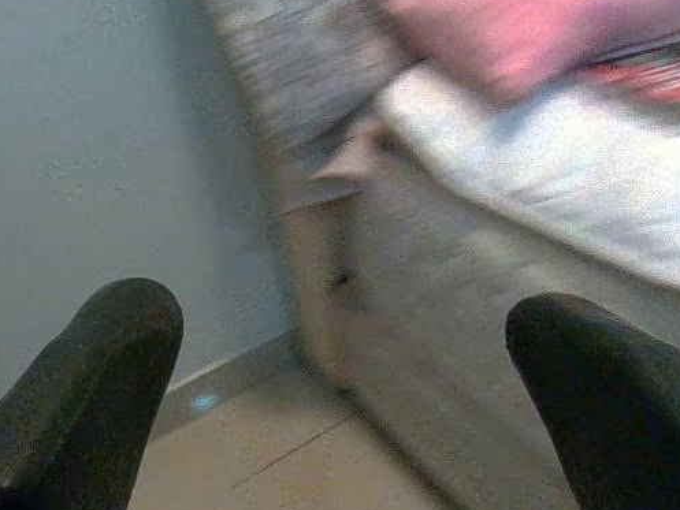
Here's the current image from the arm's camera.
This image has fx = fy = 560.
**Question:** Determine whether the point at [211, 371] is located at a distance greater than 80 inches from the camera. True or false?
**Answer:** False

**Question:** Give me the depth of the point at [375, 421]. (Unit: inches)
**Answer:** 36.3 inches

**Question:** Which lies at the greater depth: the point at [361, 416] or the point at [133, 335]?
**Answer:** The point at [361, 416]

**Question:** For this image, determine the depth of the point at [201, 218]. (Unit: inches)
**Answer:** 33.5 inches

